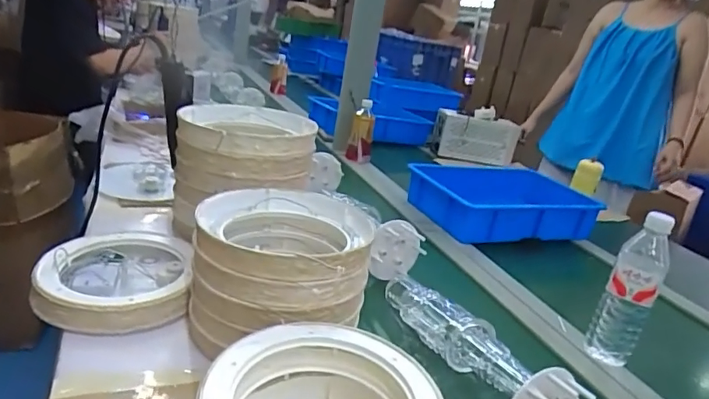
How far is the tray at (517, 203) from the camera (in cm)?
118.6
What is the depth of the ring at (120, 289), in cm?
67.7
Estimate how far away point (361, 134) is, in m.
1.455
